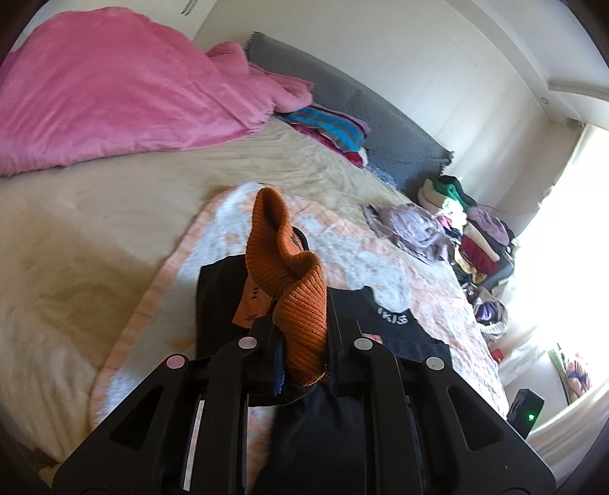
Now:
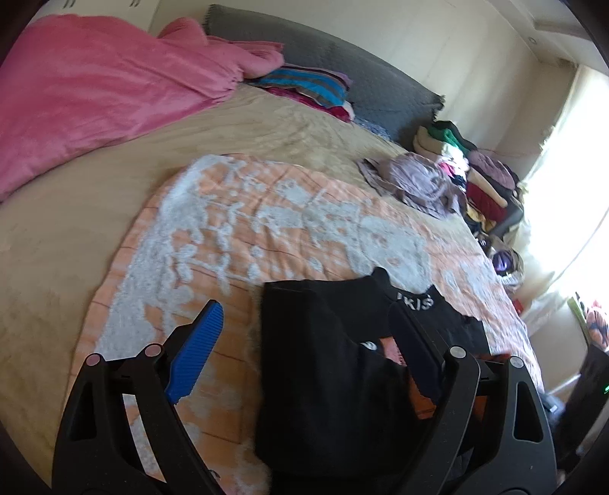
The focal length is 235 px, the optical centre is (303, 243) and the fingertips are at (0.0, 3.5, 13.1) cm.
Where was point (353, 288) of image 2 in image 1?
[346, 296]
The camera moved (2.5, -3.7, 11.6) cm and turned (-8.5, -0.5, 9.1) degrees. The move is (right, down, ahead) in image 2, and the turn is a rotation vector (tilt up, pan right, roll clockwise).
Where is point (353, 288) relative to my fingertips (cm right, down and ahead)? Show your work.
Same point in image 1: (346, 296)
Lens distortion: small
With the camera's turn undone = (346, 296) rotated by (8.5, 0.5, -9.1) degrees = (352, 253)
Shift in y = 253 - 288 = -35 px
Pixels from centre = 253 - 243 = 10 px
Depth = (focal length × move down - pixels from centre × move ahead) / shift = (235 × (-3.7) - 10 × 11.6) / (-35) = (-869.5 - 116) / (-35) = -985.5 / (-35) = 28.2 cm
Right of the camera ≈ 6.1 cm
Down from the camera ≈ 5.6 cm
Offset = (right, down, depth) - fingertips = (6.1, 5.6, 28.2) - (0.0, 3.5, 13.1) = (6.1, 2.1, 15.1) cm
Between the fingers? no
